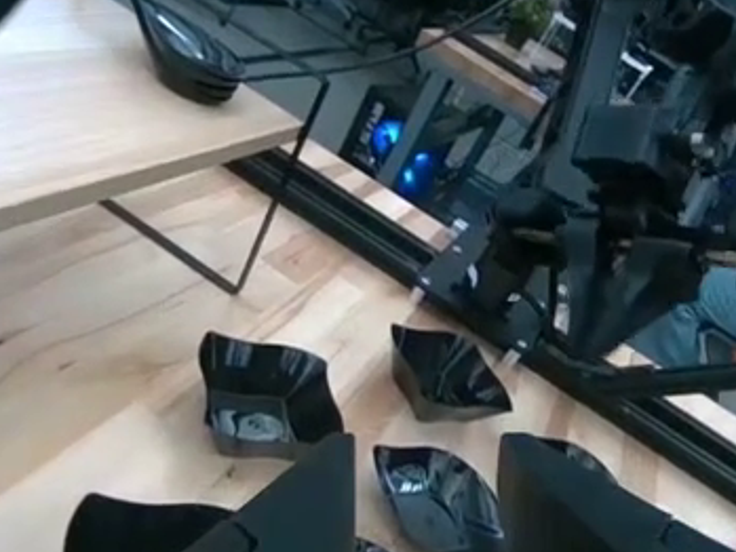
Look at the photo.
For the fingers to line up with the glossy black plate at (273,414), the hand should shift 7.5 centimetres to the left.
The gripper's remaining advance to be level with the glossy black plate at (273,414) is 31.2 centimetres.
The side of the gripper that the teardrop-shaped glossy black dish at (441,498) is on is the right.
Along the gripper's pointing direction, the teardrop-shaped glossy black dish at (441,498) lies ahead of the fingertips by 28.5 centimetres.
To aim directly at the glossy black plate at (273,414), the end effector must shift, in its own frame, down.
